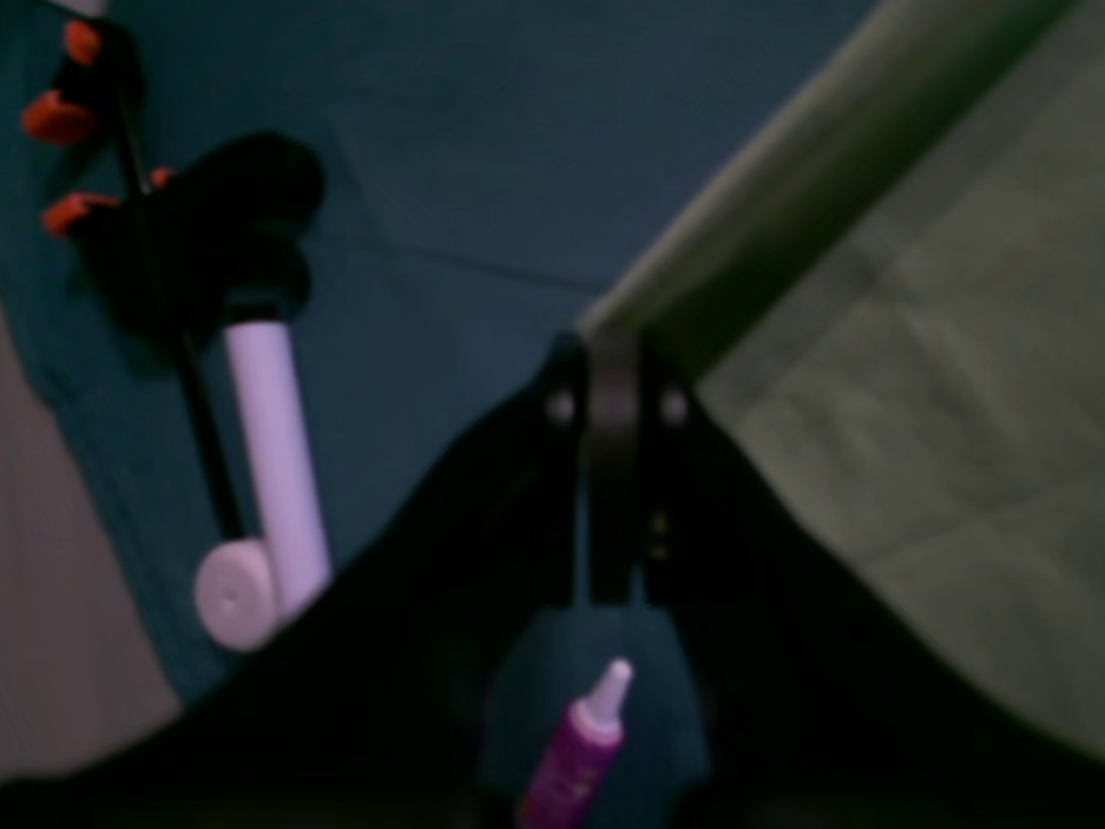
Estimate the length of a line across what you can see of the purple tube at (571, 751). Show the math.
Real span ≈ 1.6 cm
Edges: (551, 741), (607, 770)
Span in the image = √((607 - 551)² + (770 - 741)²) = 63 px
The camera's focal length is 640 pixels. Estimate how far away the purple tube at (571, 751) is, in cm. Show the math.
Distance = focal length × real span / span in the image = 640 × 1.6 / 63 = 16.3 cm
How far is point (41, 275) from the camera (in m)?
0.255
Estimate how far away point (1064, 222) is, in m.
0.116
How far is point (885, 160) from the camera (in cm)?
12.6
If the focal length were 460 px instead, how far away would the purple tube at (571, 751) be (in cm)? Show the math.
Distance = focal length × real span / span in the image = 460 × 1.6 / 63 = 11.7 cm
